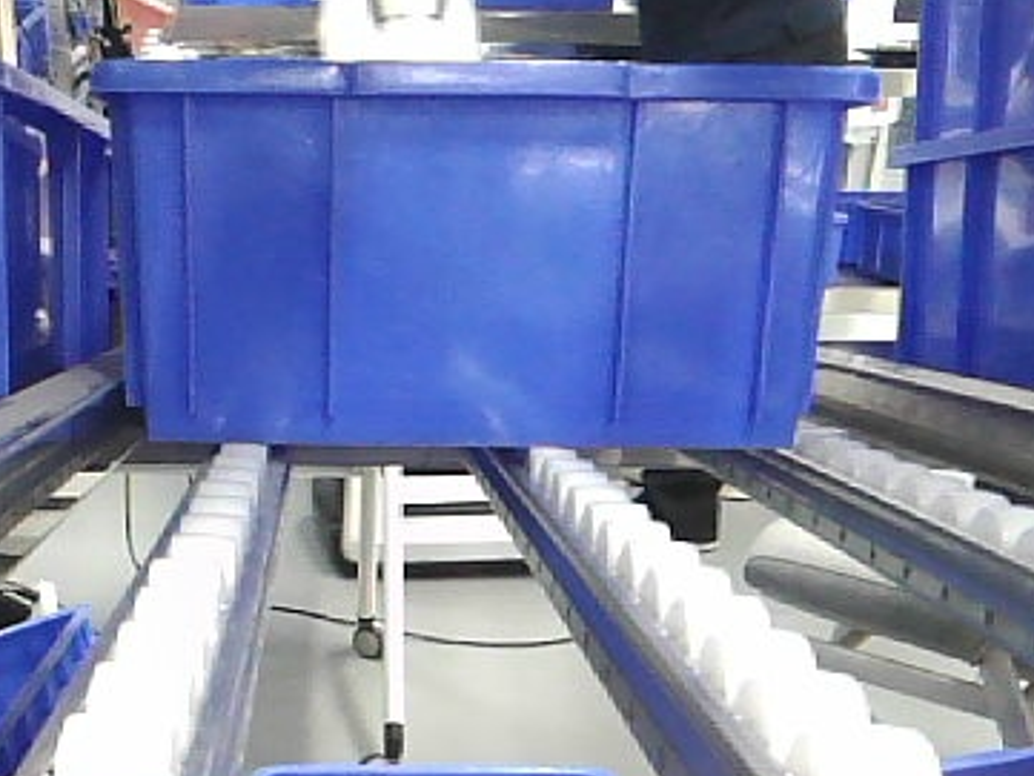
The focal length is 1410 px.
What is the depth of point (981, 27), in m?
0.87
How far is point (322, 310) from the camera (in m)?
0.67
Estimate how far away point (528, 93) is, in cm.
63.2
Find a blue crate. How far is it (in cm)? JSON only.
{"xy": [502, 253], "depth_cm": 65.9}
